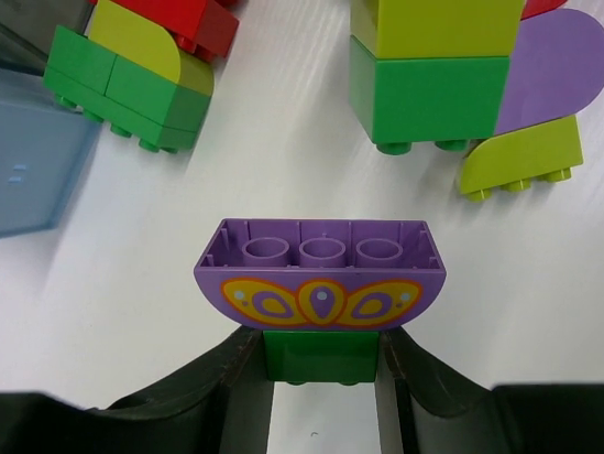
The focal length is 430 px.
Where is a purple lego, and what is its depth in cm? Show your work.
Position in the image: (272, 274)
Endpoints: (195, 273), (444, 276)
Size in the image = √((444 − 195)² + (276 − 273)²) = 249 px
True size ≈ 6.2 cm
Distance from the camera = focal length × true size / size in the image = 430 × 6.2 / 249 = 10.7 cm
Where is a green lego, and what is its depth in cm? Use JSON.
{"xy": [155, 137], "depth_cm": 19.3}
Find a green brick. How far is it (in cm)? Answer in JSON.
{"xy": [302, 357], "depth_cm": 12.3}
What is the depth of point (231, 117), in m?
0.216
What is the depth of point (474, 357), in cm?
21.9
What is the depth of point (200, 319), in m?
0.242
